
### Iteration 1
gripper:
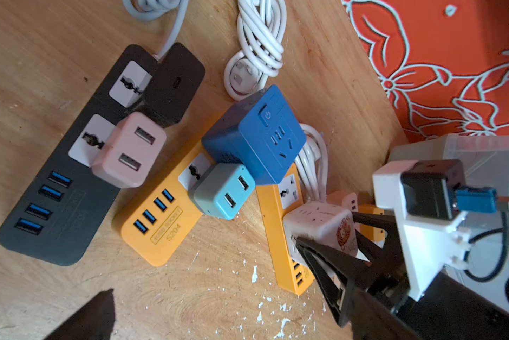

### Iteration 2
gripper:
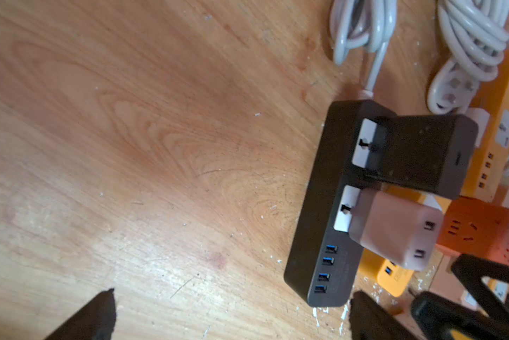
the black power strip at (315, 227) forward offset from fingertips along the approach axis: 89 mm
